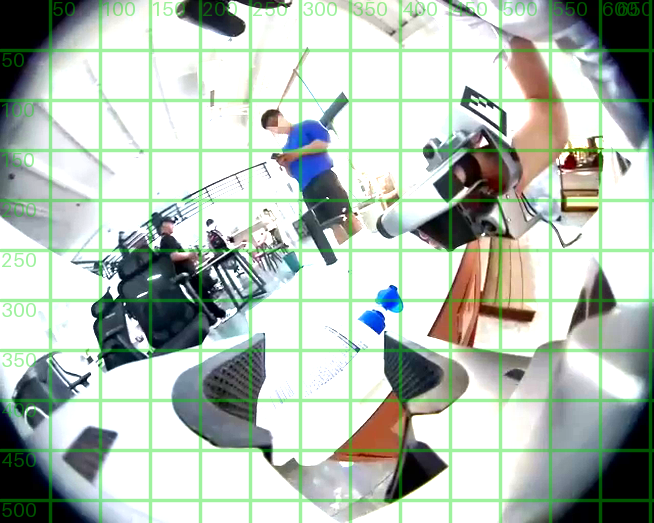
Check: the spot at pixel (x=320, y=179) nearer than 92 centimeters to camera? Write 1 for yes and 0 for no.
0
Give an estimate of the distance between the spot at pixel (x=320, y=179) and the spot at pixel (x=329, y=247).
89.6 centimeters
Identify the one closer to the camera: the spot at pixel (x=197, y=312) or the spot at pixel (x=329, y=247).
the spot at pixel (x=329, y=247)
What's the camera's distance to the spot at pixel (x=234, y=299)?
191.2 centimeters
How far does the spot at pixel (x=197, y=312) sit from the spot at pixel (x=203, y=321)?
30.1 centimeters
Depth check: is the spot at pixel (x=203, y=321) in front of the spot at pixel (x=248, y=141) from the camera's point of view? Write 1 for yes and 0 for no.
1
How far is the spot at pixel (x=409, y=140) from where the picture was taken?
191.7 centimeters
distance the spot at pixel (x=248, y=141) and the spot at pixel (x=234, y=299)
664.2 centimeters
